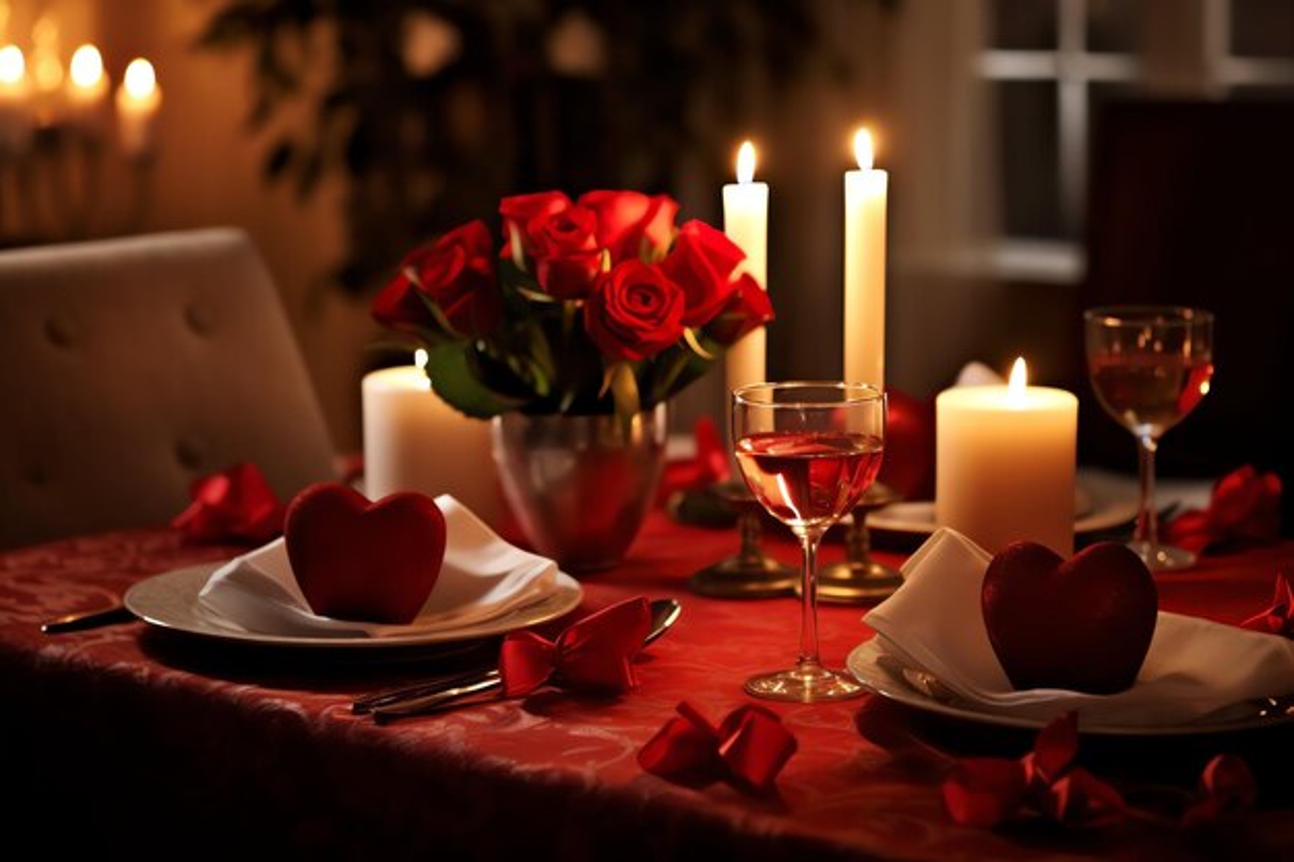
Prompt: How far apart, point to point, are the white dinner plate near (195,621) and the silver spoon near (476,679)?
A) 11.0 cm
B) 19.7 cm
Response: B

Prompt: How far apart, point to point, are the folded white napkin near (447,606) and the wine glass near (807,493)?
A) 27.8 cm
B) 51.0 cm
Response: A

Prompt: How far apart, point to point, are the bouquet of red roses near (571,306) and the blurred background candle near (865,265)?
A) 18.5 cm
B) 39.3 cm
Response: A

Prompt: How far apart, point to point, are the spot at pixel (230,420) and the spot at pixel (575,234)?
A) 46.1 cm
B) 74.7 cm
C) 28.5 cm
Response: B

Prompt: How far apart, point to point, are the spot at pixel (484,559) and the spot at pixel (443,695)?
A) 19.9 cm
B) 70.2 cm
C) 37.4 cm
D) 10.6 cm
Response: A

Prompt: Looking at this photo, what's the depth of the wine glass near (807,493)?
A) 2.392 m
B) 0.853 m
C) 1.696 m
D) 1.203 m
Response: C

